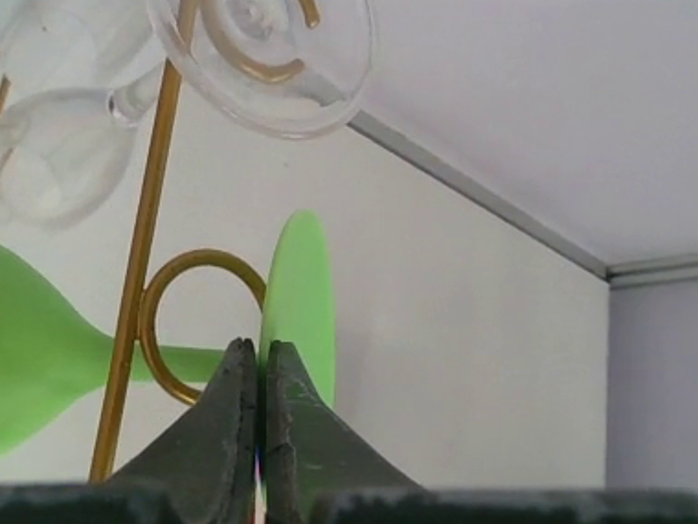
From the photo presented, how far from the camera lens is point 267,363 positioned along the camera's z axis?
127mm

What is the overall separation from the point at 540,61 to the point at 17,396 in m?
0.554

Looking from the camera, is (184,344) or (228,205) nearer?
(184,344)

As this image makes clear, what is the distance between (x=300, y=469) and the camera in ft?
0.265

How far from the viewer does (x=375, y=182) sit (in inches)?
28.35

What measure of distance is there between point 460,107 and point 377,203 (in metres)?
0.120

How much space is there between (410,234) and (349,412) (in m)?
0.201

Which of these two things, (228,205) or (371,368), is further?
(371,368)

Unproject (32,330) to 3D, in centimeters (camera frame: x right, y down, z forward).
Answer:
(-7.9, 1.7, 17.0)

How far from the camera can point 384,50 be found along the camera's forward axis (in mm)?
630

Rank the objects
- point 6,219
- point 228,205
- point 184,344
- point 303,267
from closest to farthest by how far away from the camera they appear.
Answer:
point 303,267
point 6,219
point 184,344
point 228,205

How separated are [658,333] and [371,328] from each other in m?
0.518

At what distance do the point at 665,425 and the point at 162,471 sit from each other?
100.6 centimetres

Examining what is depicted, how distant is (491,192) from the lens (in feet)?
2.838

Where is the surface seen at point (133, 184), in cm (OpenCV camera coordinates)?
(-16.2, -5.8, 52.3)

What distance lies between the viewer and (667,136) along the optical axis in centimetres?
71.7

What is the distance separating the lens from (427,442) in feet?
2.339

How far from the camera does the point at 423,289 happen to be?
29.35 inches

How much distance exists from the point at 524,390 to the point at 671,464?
10.06 inches

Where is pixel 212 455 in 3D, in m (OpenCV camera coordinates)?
(-0.017, 0.023, 0.085)

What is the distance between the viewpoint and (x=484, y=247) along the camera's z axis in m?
0.836

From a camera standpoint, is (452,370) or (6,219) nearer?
(6,219)

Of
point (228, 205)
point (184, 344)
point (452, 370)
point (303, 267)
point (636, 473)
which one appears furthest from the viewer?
point (636, 473)
